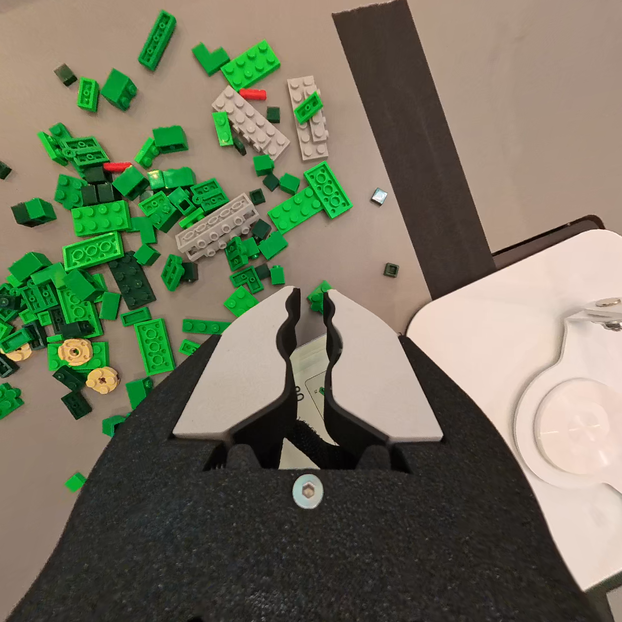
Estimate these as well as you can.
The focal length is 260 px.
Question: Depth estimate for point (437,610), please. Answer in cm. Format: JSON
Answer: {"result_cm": 3.7}

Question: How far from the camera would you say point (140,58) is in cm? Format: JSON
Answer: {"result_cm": 14.9}

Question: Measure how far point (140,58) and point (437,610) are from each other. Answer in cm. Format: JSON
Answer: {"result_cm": 24.7}

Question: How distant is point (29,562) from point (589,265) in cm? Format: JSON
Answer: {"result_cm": 40.1}

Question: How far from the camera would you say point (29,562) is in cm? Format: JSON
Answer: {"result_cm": 16.1}

